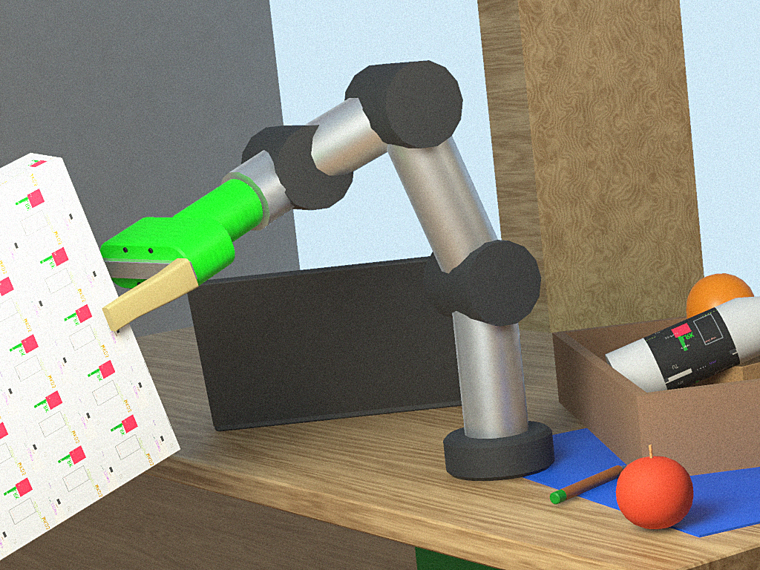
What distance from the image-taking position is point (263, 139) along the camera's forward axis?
1.808 meters

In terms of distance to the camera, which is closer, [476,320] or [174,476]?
[476,320]

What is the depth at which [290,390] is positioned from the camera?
2.142 meters

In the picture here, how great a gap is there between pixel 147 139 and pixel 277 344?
15.138ft

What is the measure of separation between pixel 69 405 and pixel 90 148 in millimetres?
4859

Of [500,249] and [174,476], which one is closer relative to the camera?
[500,249]

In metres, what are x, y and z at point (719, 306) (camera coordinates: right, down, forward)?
(0.328, 0.020, 1.930)

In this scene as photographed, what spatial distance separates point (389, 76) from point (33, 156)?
1.050 feet

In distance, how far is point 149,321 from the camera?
6.617 m

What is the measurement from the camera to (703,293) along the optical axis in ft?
6.601

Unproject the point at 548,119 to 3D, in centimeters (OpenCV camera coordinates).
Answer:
(26.4, -26.1, 314.1)

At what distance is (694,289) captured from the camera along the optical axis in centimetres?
202.7

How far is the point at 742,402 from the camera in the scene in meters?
1.724

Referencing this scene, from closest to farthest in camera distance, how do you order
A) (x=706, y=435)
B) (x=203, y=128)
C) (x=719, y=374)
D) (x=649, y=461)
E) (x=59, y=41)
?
(x=649, y=461), (x=706, y=435), (x=719, y=374), (x=59, y=41), (x=203, y=128)

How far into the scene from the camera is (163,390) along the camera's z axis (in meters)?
2.478

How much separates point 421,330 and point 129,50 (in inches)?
182.03

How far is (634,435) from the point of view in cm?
174.1
